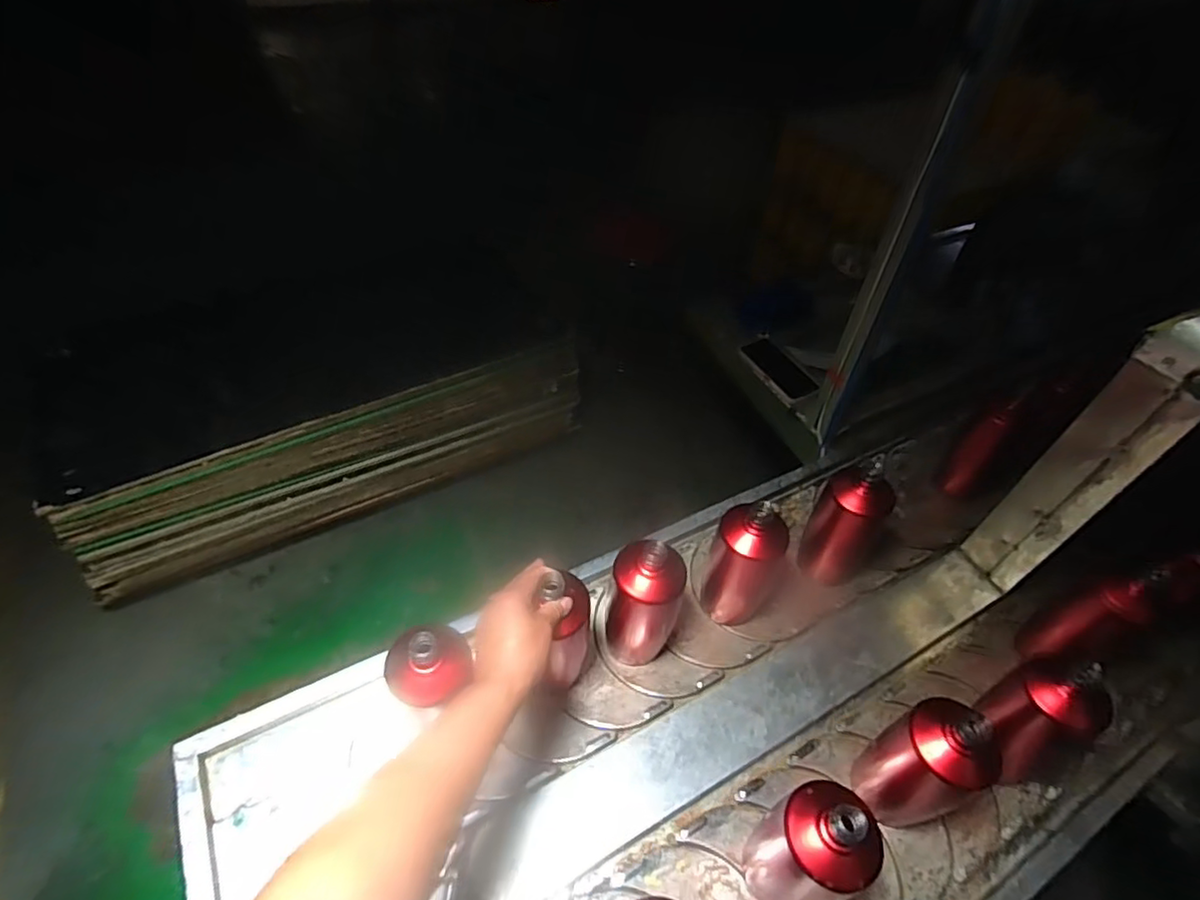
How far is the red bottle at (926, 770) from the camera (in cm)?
60.7
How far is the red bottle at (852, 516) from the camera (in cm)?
80.0
